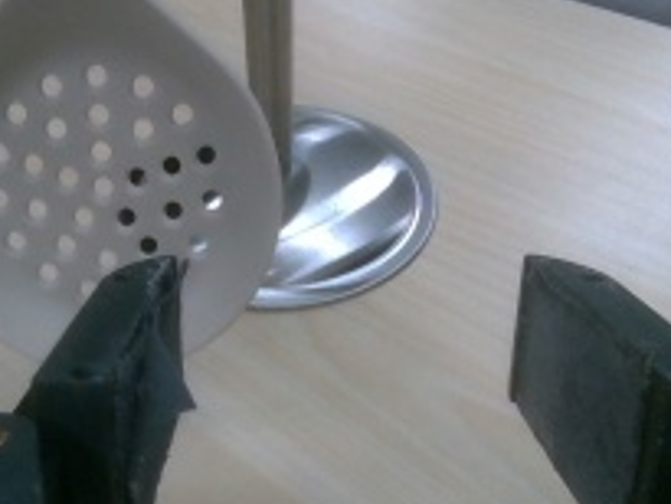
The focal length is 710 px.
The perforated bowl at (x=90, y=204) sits 20 cm from the camera.
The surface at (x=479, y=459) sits 24 cm from the camera.
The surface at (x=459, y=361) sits 27 cm from the camera.
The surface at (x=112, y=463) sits 7 cm from the camera.
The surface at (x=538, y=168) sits 36 cm from the camera.
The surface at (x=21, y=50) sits 18 cm from the camera.
